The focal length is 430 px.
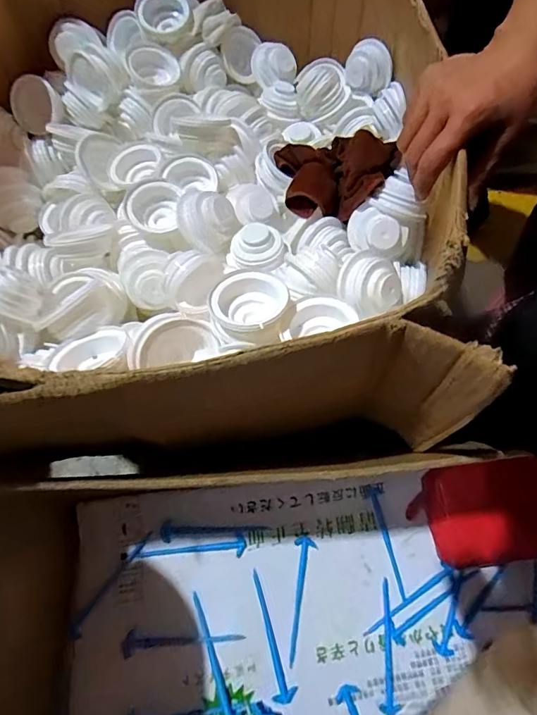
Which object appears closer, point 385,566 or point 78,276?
point 78,276

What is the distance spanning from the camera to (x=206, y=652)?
21.32 inches

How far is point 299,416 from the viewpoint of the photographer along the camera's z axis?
16.80 inches

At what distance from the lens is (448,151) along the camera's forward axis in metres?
0.302

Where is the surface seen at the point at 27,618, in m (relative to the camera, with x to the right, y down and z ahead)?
(-0.282, 0.304, 0.566)

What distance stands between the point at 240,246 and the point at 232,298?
7.7 centimetres

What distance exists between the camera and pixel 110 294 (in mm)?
474

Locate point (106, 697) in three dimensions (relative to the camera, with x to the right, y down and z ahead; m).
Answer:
(-0.175, 0.371, 0.530)

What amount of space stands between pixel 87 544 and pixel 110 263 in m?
0.371

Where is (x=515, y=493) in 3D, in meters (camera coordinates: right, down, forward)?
(0.313, 0.168, 0.538)

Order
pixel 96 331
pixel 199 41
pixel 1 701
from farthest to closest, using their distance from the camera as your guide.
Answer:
pixel 199 41 > pixel 1 701 > pixel 96 331

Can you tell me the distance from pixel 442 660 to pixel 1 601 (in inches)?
20.55

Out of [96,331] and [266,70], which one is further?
[266,70]

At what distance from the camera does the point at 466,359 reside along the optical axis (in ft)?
0.797

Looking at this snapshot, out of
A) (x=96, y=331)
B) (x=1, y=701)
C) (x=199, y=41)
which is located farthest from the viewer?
(x=199, y=41)

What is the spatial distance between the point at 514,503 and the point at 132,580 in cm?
47.9

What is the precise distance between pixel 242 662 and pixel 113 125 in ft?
2.386

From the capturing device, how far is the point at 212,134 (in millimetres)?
531

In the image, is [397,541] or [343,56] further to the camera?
[343,56]

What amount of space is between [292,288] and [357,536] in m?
0.345

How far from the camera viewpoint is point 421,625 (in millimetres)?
540

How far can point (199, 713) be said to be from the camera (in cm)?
52.2

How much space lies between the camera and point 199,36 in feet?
1.956
